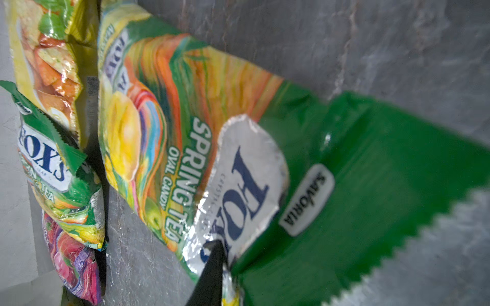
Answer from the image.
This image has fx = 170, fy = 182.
Would the gripper have to move left or right to meet the green pouch near x=63, y=180?

From what I can see, left.

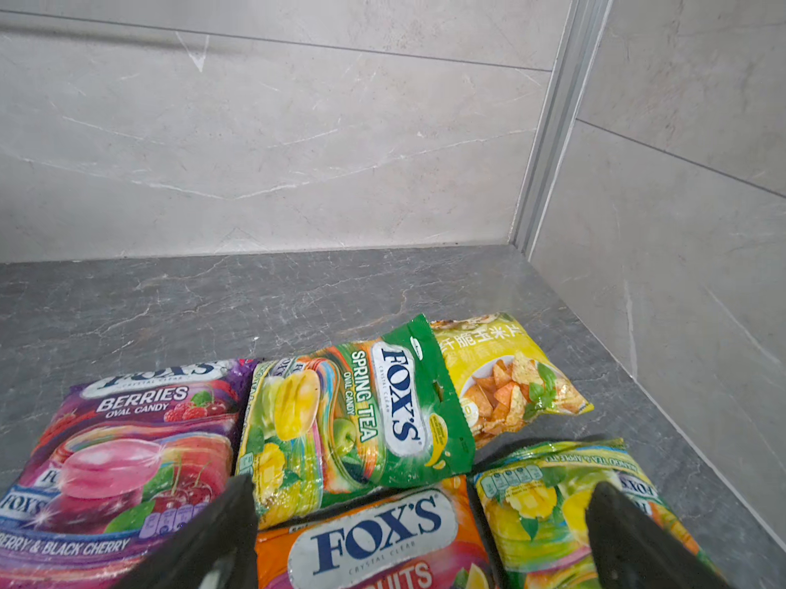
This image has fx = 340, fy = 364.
Would the gripper have to move left or right to meet the green pouch near x=356, y=424?

From what I can see, left.

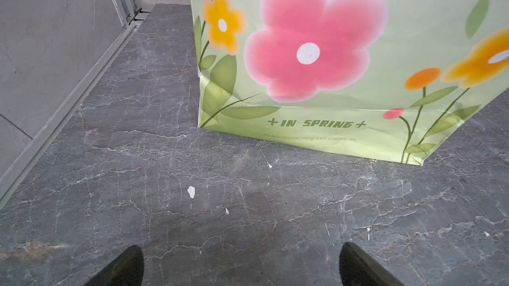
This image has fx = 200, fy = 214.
Would the gripper have to move left or right to meet the green pouch?

From what I can see, right.

